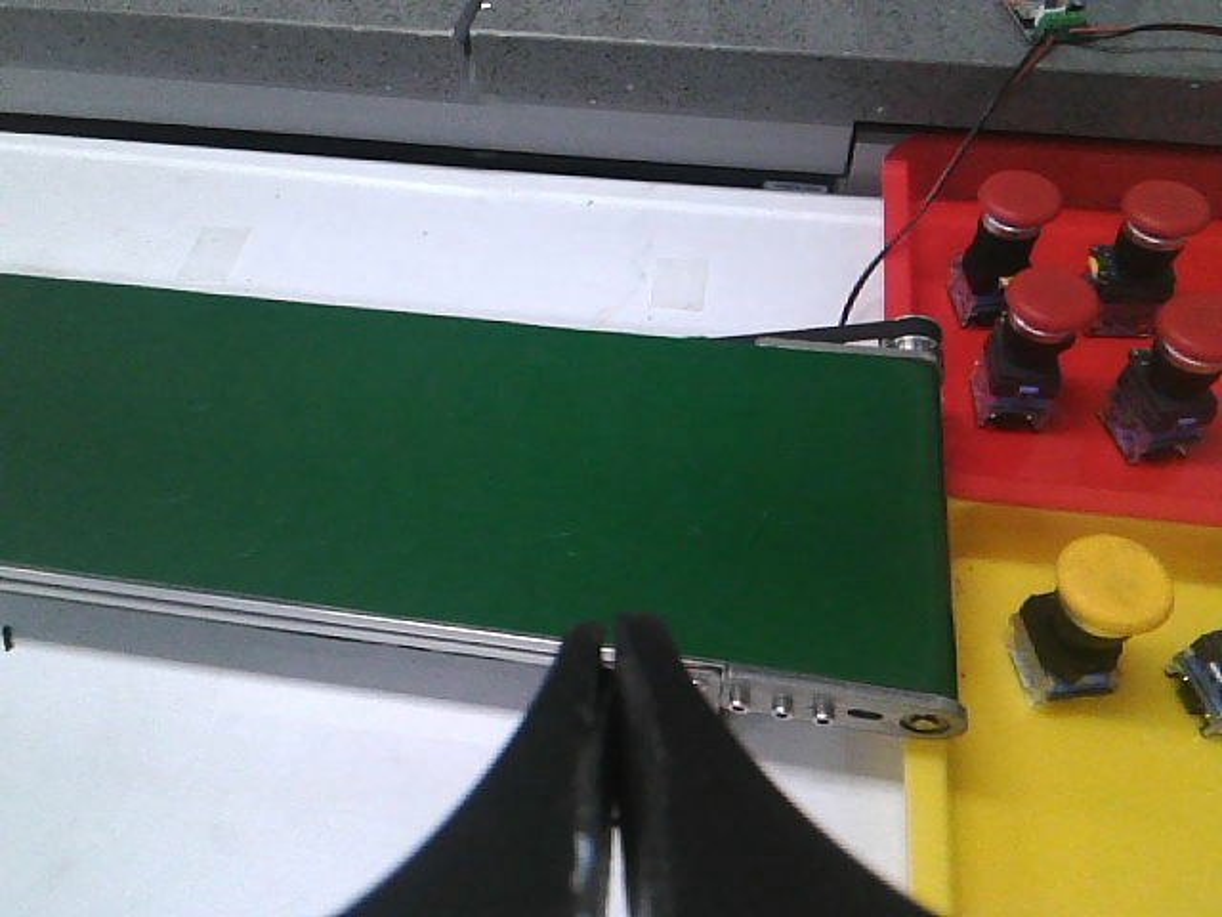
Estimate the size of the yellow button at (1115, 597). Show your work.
Physical size ≈ 3.6 cm
Edge pixels: (1115, 537), (1115, 637)
Size in pixels = 637 - 537 = 100 px
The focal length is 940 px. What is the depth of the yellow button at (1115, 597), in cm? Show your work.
Distance = focal length * physical size / size in pixels = 940 * 3.6 / 100 = 33.8 cm
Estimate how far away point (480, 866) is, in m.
0.067
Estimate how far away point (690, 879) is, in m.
0.064
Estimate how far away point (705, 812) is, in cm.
7.3
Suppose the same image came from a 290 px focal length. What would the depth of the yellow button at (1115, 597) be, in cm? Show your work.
Distance = focal length * physical size / size in pixels = 290 * 3.6 / 100 = 10.4 cm
